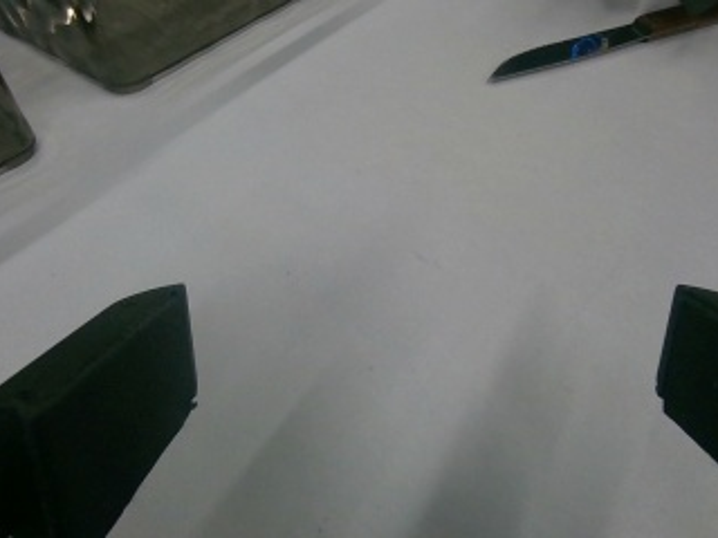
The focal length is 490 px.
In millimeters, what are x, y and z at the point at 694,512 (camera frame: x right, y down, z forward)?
(85, 62, 118)

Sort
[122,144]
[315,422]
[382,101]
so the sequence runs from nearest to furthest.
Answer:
[315,422]
[122,144]
[382,101]

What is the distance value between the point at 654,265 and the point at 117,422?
169 mm

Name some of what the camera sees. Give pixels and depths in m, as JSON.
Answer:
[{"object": "knife", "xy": [591, 43], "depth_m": 0.243}]

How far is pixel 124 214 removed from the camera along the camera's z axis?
0.16 m

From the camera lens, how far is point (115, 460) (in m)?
0.07

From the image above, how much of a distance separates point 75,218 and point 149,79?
0.07 m

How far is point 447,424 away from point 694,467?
2.64 inches

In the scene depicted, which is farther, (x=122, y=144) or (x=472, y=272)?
(x=122, y=144)

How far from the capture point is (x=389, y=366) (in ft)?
0.45

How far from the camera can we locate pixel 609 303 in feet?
0.51

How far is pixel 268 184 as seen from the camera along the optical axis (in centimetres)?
17.4

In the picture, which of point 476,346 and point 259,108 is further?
point 259,108

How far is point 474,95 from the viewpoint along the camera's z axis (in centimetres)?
21.5

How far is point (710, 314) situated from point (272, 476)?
98 mm

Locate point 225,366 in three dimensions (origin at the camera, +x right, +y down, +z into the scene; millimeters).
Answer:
(-36, 27, 134)

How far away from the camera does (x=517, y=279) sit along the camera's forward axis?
157 millimetres

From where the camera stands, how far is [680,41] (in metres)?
0.26
